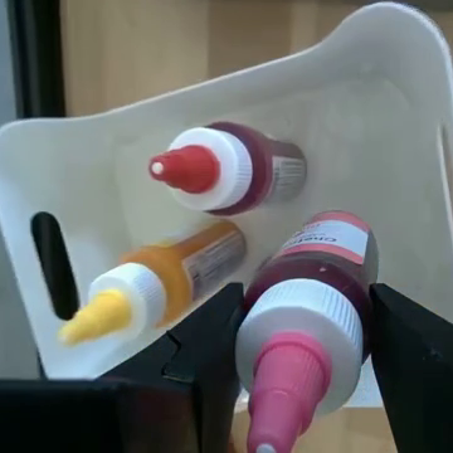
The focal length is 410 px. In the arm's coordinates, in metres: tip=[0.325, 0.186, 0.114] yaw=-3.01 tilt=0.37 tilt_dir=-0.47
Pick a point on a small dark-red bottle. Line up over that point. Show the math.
Small dark-red bottle: pixel (318, 257)
Going straight down, the gripper lands at: (303, 301)
Error right in the image ≈ 0.005 m
Error up in the image ≈ 0.013 m
Image right, in the arm's axes = (cos(yaw), sin(yaw)) = (cos(-3.01), sin(-3.01)) = (-0.991, -0.131)
Image up, in the arm's axes = (-sin(yaw), cos(yaw)) = (0.131, -0.991)
Move = error right × image right + error up × image up = 0.005 × (-0.991, -0.131) + 0.013 × (0.131, -0.991) = (-0.003, -0.014) m
Target = tip + move = (0.325, 0.186) + (-0.003, -0.014) = (0.322, 0.172) m
Length of the move = √((-0.003)² + (-0.014)²) = 0.014 m
Lined up to begin with (within 0.02 m)? 0.014 < 0.02, so yes
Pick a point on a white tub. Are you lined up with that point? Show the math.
White tub: pixel (412, 113)
Going straight down, the gripper lands at: (303, 301)
Error right in the image ≈ 0.028 m
Error up in the image ≈ 0.063 m
Image right, in the arm's axes = (cos(yaw), sin(yaw)) = (cos(-3.01), sin(-3.01)) = (-0.991, -0.131)
Image up, in the arm's axes = (-sin(yaw), cos(yaw)) = (0.131, -0.991)
Move = error right × image right + error up × image up = 0.028 × (-0.991, -0.131) + 0.063 × (0.131, -0.991) = (-0.019, -0.066) m
Target = tip + move = (0.325, 0.186) + (-0.019, -0.066) = (0.306, 0.120) m
Length of the move = √((-0.019)² + (-0.066)²) = 0.069 m
Lined up (within 0.02 m)? 0.069 ≥ 0.02, so no
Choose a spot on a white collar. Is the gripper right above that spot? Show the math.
White collar: pixel (298, 330)
Going straight down, the gripper lands at: (303, 301)
Error right in the image ≈ 0.005 m
Error up in the image ≈ 0.002 m
Image right, in the arm's axes = (cos(yaw), sin(yaw)) = (cos(-3.01), sin(-3.01)) = (-0.991, -0.131)
Image up, in the arm's axes = (-sin(yaw), cos(yaw)) = (0.131, -0.991)
Move = error right × image right + error up × image up = 0.005 × (-0.991, -0.131) + 0.002 × (0.131, -0.991) = (-0.005, -0.003) m
Target = tip + move = (0.325, 0.186) + (-0.005, -0.003) = (0.320, 0.183) m
Length of the move = √((-0.005)² + (-0.003)²) = 0.006 m
Lined up (within 0.02 m)? 0.006 < 0.02, so yes
